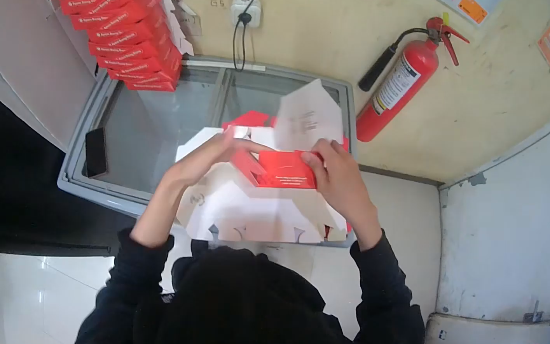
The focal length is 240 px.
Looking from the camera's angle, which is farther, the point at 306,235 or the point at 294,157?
the point at 306,235

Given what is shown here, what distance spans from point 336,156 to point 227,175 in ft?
0.968

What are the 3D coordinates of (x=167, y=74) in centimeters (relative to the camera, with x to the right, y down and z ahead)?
(-31.0, -28.7, 61.4)

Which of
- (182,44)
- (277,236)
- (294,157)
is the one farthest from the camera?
(182,44)

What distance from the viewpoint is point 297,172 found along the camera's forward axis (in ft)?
1.217

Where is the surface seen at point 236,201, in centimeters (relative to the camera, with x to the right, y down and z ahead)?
(-8.6, 6.6, 54.0)

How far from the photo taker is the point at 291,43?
2.237 feet

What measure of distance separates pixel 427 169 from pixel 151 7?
1.654 metres

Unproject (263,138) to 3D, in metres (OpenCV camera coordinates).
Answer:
(-0.028, -0.085, 0.602)

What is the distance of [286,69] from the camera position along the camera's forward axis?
77.8 cm

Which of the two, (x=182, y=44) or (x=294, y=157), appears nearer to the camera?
(x=294, y=157)

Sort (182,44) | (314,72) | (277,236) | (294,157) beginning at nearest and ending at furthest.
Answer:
(294,157) < (277,236) < (182,44) < (314,72)

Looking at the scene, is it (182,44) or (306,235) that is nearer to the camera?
(306,235)

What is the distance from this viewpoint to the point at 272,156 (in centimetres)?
35.5

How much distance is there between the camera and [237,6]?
51.8 cm

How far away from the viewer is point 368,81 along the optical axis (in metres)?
0.740

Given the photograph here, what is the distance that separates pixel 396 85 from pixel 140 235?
782 mm

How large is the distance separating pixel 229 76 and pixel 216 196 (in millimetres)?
430

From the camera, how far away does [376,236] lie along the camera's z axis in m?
0.332

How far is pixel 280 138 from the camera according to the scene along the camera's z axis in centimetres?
56.4

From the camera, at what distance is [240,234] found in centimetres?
50.8

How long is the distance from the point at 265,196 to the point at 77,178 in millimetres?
572

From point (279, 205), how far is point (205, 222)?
174 millimetres
